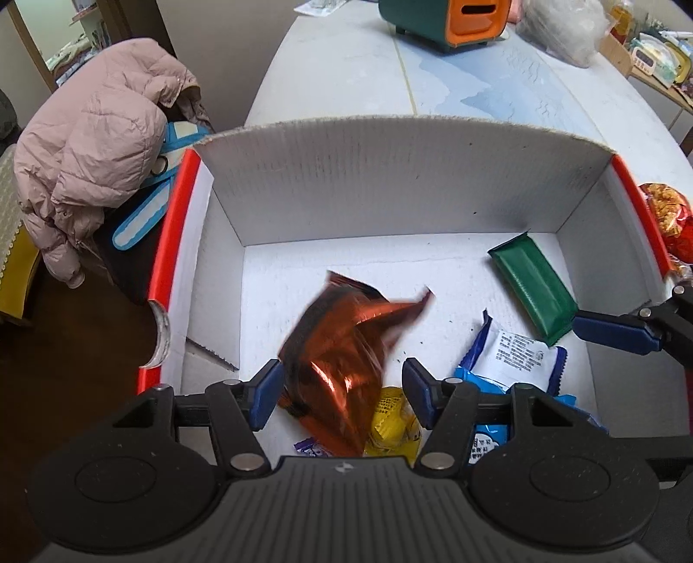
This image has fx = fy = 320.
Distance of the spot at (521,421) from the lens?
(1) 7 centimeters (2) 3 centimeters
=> (1)
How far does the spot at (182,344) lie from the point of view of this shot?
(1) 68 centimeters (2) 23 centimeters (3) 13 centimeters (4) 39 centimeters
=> (3)
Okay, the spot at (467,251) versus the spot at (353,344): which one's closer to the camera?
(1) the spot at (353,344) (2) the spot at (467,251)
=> (1)
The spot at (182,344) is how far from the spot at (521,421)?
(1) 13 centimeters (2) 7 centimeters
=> (1)
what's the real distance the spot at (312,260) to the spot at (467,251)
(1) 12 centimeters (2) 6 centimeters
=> (1)
